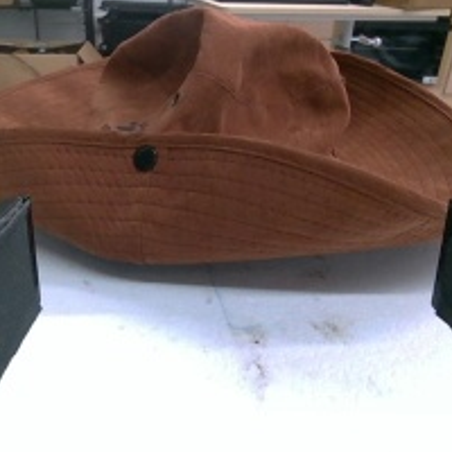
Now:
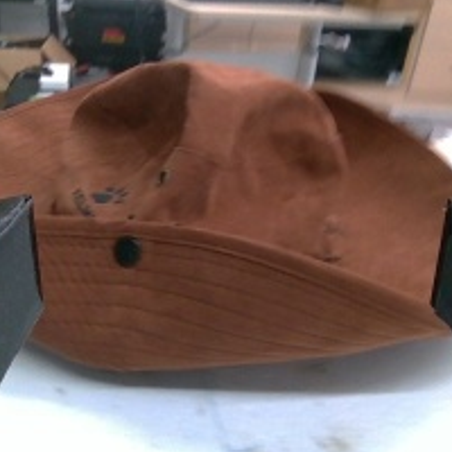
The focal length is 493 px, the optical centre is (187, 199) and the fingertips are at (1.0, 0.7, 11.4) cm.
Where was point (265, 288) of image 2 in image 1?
[263, 177]
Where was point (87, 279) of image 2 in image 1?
[110, 183]
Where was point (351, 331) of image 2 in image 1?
[339, 215]
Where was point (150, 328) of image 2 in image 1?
[164, 220]
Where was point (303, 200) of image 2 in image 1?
[309, 132]
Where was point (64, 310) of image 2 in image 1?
[90, 208]
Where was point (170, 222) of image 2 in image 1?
[183, 131]
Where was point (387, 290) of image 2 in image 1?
[370, 176]
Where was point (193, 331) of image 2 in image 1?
[200, 219]
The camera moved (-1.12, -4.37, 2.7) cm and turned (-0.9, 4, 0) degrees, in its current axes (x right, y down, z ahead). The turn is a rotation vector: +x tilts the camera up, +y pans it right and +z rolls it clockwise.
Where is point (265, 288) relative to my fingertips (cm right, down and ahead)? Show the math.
In image 1: (263, 177)
Lens distortion: small
With the camera's turn undone = (263, 177) rotated by (0.9, -4, 0) degrees = (228, 169)
Shift in y = 169 - 288 = -119 px
Pixels from centre = 169 - 199 = -30 px
Depth = (focal length * move down - pixels from centre * move ahead) / shift = (493 * (-4.37) - (-30) * 2.7) / (-119) = (-2154.41 - (-81)) / (-119) = -2073.41 / (-119) = 17.4 cm
Right of the camera = (x - centre x) * depth / focal length = (265 - 187) * 17.4 / 493 = 2.8 cm
Down from the camera = (y - centre y) * depth / focal length = (288 - 199) * 17.4 / 493 = 3.1 cm
From the fingertips = (right, down, depth) - fingertips = (2.8, 3.1, 17.4) - (1.0, 0.7, 11.4) = (1.8, 2.4, 6.0) cm
Between the fingers? no
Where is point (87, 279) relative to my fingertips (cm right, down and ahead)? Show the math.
In image 1: (110, 183)
Lens distortion: small
With the camera's turn undone = (110, 183) rotated by (0.9, -4, 0) degrees = (74, 175)
Shift in y = 175 - 279 = -104 px
Pixels from centre = 175 - 199 = -24 px
Depth = (focal length * move down - pixels from centre * move ahead) / shift = (493 * (-4.37) - (-24) * 2.7) / (-104) = (-2154.41 - (-64.8)) / (-104) = -2089.61 / (-104) = 20.1 cm
Right of the camera = (x - centre x) * depth / focal length = (87 - 187) * 20.1 / 493 = -4.1 cm
Down from the camera = (y - centre y) * depth / focal length = (279 - 199) * 20.1 / 493 = 3.3 cm
From the fingertips = (right, down, depth) - fingertips = (-4.1, 3.3, 20.1) - (1.0, 0.7, 11.4) = (-5.1, 2.6, 8.7) cm
Between the fingers? no
